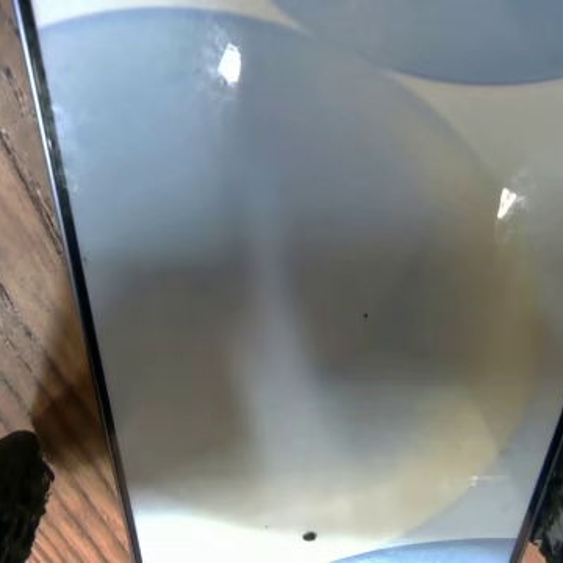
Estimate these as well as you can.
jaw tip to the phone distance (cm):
5.6
